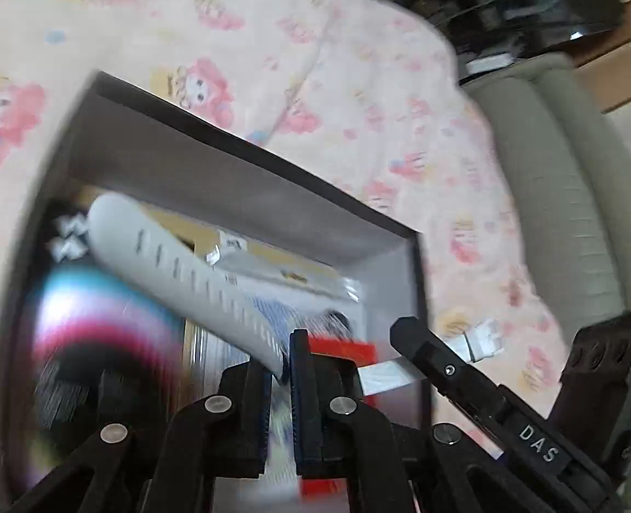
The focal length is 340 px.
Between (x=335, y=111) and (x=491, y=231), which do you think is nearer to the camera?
(x=335, y=111)

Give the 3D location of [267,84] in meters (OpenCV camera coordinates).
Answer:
(-0.053, -0.206, 0.365)

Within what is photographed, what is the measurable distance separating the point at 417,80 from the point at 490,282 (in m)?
0.506

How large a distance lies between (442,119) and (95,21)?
70.0 centimetres

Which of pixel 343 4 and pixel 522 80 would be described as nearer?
pixel 343 4

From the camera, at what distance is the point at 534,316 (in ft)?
1.762

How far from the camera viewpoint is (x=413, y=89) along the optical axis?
0.691m

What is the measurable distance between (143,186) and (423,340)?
20.2 centimetres

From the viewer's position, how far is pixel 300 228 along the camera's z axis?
286 millimetres

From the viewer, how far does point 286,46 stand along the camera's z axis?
42.3cm

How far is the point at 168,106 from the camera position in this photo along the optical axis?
0.540 ft

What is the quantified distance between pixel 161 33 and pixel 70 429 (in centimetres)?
36.5

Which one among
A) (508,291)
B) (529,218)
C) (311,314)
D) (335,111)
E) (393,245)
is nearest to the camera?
(311,314)

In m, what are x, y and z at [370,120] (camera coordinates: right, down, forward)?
(0.091, -0.217, 0.510)

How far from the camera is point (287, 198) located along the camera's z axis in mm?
248

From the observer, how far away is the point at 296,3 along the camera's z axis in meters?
0.501

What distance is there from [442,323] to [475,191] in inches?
12.88

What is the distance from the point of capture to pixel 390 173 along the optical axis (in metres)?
0.495

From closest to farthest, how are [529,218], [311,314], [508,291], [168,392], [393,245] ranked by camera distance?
[168,392] → [311,314] → [393,245] → [508,291] → [529,218]

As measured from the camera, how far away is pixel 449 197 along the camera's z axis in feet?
1.927

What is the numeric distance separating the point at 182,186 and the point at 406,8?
1.856 m

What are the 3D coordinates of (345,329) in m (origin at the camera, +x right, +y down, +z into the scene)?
(0.026, 0.062, 0.287)

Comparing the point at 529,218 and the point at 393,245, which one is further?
the point at 529,218
